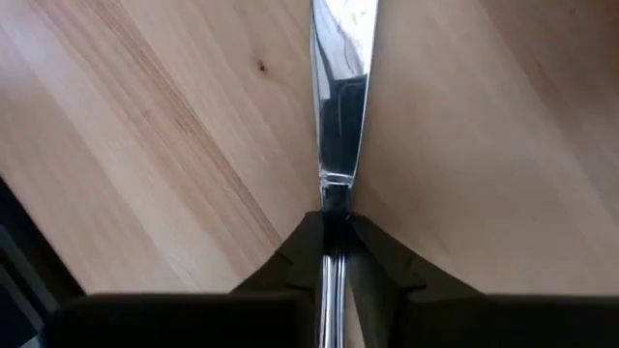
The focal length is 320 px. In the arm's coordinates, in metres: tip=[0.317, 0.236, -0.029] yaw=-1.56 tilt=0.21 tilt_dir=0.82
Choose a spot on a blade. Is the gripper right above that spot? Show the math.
Blade: pixel (333, 197)
Spot straight below the gripper: (337, 227)
Error right in the image ≈ 0.000 m
Error up in the image ≈ 0.018 m
Image right, in the arm's axes = (cos(yaw), sin(yaw)) = (cos(-1.56), sin(-1.56)) = (0.011, -1.000)
Image up, in the arm's axes = (-sin(yaw), cos(yaw)) = (1.000, 0.011)
Move = error right · image right + error up · image up = 0.000 · (0.011, -1.000) + 0.018 · (1.000, 0.011) = (0.018, 0.000) m
Target = tip + move = (0.317, 0.236) + (0.018, 0.000) = (0.335, 0.236) m
Distance to move = √(0.018² + 0.000²) = 0.018 m
Lined up (within 0.02 m)? 0.018 < 0.02, so yes
